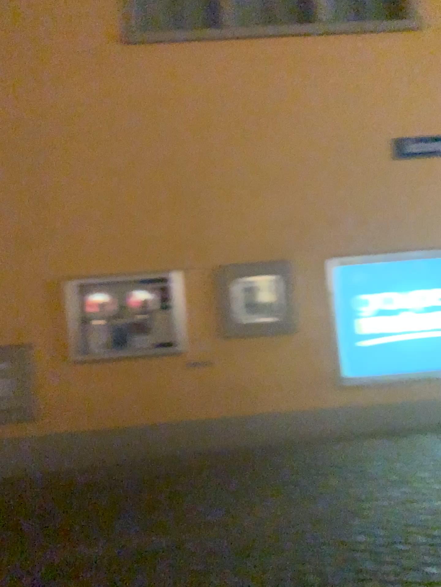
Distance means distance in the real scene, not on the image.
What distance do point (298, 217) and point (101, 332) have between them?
222 centimetres

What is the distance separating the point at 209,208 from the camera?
4.84m

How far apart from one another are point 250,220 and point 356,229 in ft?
3.46

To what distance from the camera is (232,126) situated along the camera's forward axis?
4.89m

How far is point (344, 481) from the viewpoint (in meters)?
3.78

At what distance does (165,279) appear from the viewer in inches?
188

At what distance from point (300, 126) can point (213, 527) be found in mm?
3726

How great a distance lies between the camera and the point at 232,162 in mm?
4867

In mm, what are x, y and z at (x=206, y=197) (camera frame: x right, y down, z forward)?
(-124, -877, 4840)

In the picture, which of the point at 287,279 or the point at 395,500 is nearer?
the point at 395,500

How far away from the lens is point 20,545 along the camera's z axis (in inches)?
131

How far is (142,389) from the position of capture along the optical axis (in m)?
4.78

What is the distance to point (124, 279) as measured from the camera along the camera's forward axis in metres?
4.77

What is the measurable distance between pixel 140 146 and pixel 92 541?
340 centimetres

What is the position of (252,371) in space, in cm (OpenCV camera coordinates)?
(32, 83, 486)

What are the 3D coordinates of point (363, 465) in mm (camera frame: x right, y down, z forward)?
(1162, 1448, 4027)

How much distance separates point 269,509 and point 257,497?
206 millimetres

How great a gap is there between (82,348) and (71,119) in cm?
222

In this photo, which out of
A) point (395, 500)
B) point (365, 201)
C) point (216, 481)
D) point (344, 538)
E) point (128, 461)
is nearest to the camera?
point (344, 538)

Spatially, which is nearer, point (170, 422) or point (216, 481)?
point (216, 481)

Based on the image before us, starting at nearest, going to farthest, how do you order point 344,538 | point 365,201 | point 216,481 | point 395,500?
1. point 344,538
2. point 395,500
3. point 216,481
4. point 365,201

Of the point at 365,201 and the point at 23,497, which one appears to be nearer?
the point at 23,497

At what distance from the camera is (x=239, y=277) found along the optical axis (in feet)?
15.9
